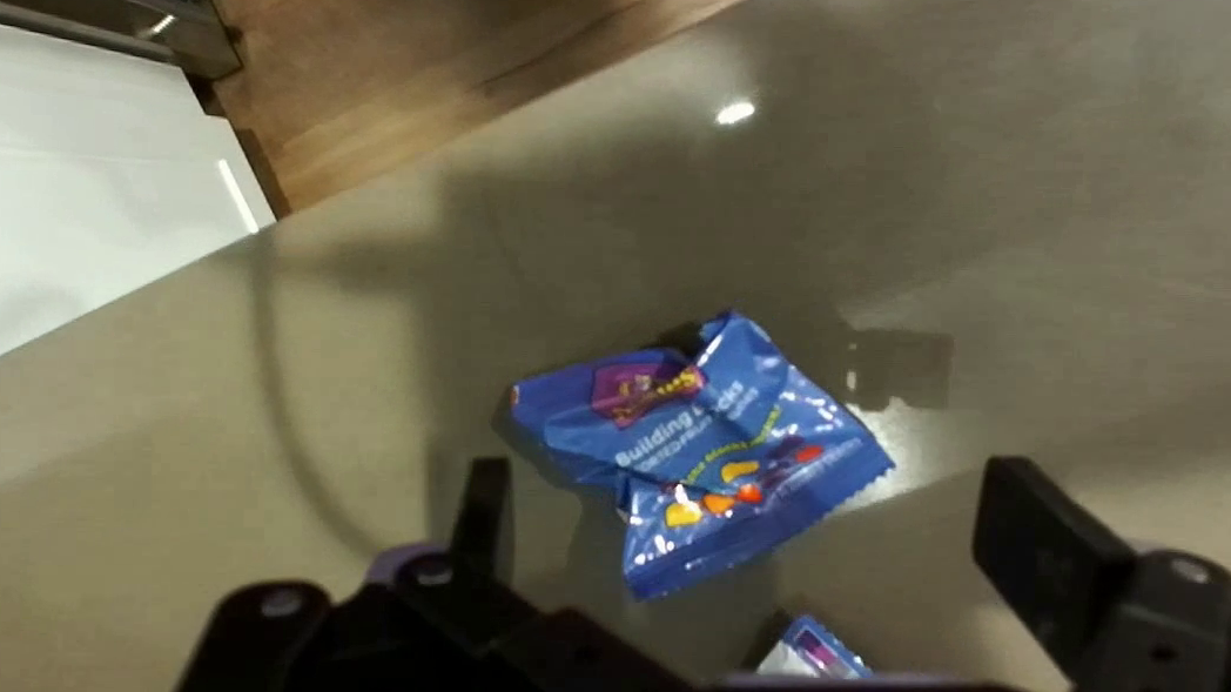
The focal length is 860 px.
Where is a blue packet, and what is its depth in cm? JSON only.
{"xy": [727, 450], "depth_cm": 19.5}
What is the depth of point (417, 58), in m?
1.006
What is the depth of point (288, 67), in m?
1.033
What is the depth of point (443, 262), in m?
0.216
